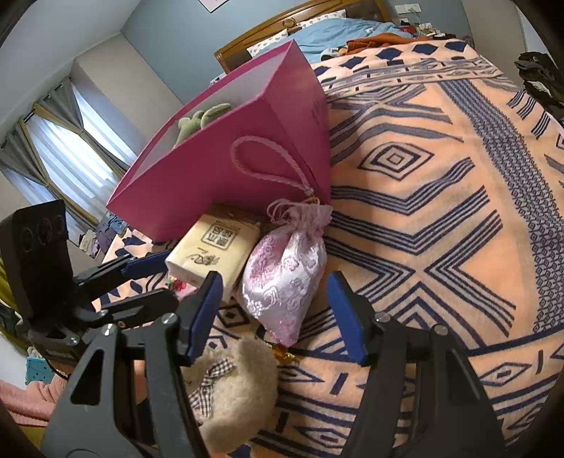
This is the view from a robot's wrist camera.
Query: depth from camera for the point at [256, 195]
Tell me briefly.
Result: Estimated at 16.7 cm.
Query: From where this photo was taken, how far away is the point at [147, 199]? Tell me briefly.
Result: Approximately 20.4 cm.
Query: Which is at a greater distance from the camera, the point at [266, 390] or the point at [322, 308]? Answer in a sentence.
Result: The farther one is the point at [322, 308].
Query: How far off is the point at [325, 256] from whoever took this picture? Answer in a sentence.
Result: It's about 13.8 cm away.
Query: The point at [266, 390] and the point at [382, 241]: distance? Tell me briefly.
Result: Looks like 12.0 cm.
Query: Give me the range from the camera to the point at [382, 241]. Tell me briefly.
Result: Looks like 13.4 cm.
